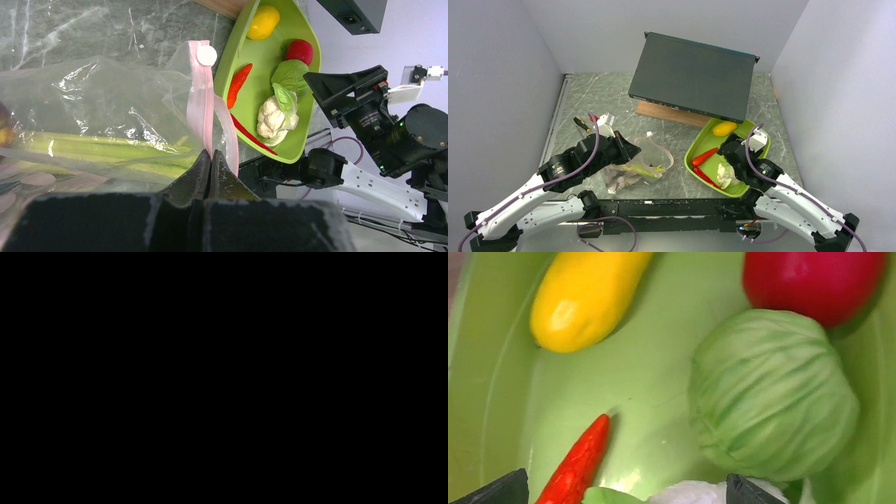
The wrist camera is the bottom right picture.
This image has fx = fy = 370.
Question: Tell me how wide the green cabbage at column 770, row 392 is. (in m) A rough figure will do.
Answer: about 0.08 meters

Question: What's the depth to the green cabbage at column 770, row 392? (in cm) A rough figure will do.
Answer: about 17 centimeters

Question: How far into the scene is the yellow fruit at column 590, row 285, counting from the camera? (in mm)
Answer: about 253 millimeters

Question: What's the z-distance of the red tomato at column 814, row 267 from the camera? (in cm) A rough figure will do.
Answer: about 19 centimeters

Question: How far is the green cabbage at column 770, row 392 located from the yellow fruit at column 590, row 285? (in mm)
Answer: about 149 millimeters

